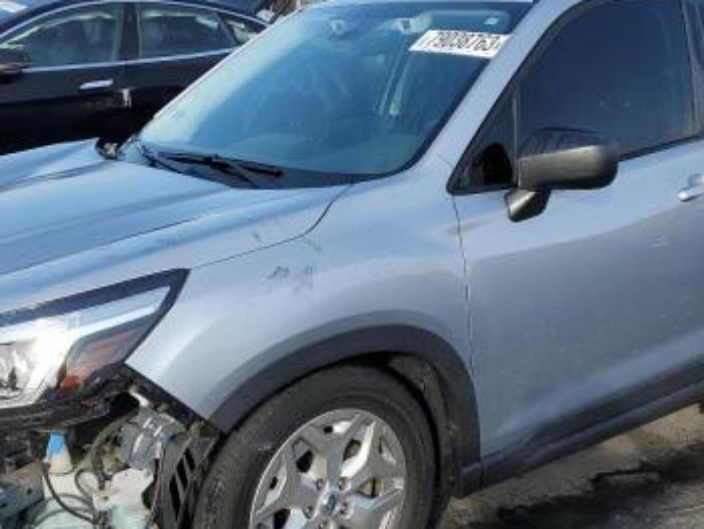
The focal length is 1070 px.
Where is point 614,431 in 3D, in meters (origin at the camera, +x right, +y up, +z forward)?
(0.88, -0.56, 3.59)

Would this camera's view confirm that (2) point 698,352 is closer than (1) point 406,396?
No

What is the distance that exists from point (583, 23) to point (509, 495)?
167 cm

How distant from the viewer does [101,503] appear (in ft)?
8.66

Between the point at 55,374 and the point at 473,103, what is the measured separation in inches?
57.8

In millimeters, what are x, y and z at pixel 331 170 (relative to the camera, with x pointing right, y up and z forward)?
(-60, 279, 3197)

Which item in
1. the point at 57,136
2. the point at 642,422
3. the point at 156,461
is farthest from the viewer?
the point at 57,136

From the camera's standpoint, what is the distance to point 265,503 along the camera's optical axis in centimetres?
277

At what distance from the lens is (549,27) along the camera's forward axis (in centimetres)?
340

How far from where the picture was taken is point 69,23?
7.39 metres

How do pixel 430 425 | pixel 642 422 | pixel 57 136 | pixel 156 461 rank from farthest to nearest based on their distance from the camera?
pixel 57 136
pixel 642 422
pixel 430 425
pixel 156 461

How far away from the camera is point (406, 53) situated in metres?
3.56

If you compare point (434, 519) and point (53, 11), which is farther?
point (53, 11)

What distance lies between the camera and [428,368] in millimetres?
3048

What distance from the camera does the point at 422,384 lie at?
3051 mm

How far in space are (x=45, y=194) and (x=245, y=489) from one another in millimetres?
1221

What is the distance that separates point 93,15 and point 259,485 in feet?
18.1

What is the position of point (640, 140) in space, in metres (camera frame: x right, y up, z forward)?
(0.96, 0.41, 3.58)

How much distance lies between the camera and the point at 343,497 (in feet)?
9.57

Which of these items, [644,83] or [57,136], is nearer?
[644,83]

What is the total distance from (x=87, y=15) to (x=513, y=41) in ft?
15.9

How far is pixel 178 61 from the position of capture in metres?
7.74

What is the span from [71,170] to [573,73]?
1.70m
